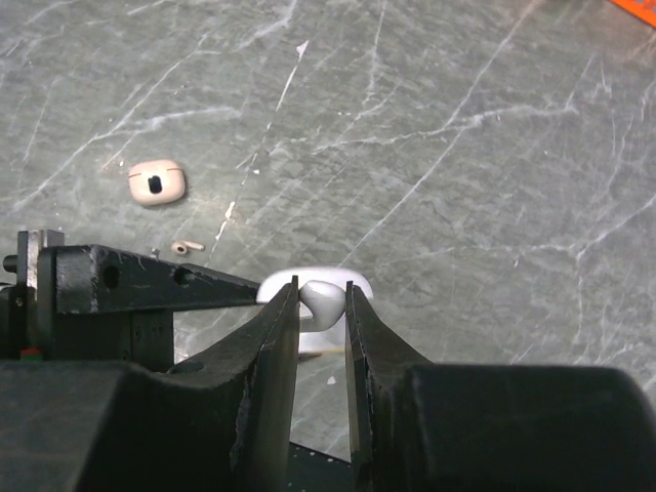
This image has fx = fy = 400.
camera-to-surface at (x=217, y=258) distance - 0.434m
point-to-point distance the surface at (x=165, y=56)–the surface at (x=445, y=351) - 0.462m
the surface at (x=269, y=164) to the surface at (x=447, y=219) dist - 0.220m
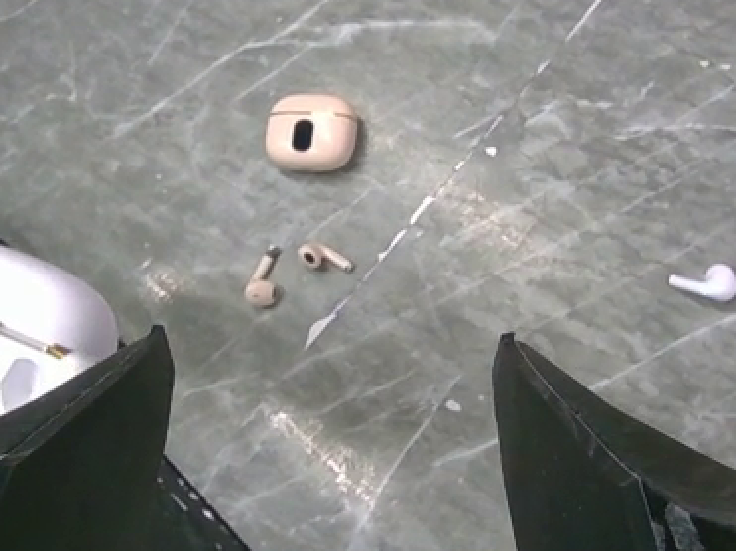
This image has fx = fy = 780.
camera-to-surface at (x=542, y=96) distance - 0.437m
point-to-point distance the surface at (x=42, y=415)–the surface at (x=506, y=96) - 0.381m
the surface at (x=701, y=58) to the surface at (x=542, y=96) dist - 0.085m
